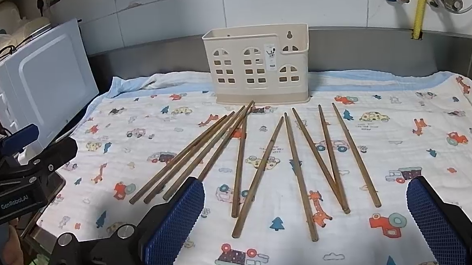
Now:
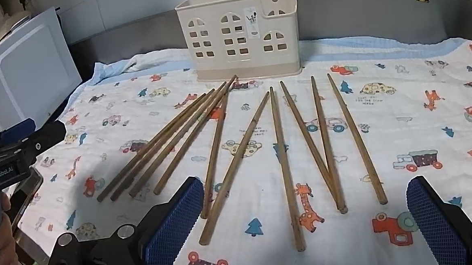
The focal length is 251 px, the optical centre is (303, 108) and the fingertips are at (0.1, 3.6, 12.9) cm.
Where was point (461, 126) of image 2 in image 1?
[443, 148]
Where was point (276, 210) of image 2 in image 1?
[293, 211]
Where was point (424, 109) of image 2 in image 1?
[412, 134]
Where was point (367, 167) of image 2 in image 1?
[365, 179]
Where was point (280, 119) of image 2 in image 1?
[294, 139]
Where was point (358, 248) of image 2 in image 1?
[359, 239]
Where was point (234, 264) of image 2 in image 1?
[261, 252]
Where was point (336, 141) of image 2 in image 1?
[340, 158]
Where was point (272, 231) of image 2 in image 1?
[291, 226]
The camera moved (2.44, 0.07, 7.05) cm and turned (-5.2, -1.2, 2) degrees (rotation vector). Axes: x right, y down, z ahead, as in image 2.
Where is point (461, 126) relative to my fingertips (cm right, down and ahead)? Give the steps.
In image 1: (443, 148)
Lens distortion: too large to triangulate
Depth ≈ 28.6 cm
Right of the camera ≈ 21.1 cm
Down from the camera ≈ 2.3 cm
Offset = (right, down, depth) − fingertips = (21.1, 2.3, 28.6) − (0.1, 3.6, 12.9) = (21.0, -1.3, 15.7) cm
Is that point where the fingertips would close? no
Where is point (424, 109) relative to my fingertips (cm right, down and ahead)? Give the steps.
In image 1: (412, 134)
Lens distortion: too large to triangulate
Depth ≈ 32.0 cm
Right of the camera ≈ 16.8 cm
Down from the camera ≈ 0.1 cm
Offset = (right, down, depth) − fingertips = (16.8, 0.1, 32.0) − (0.1, 3.6, 12.9) = (16.7, -3.5, 19.1) cm
Is that point where the fingertips would close? no
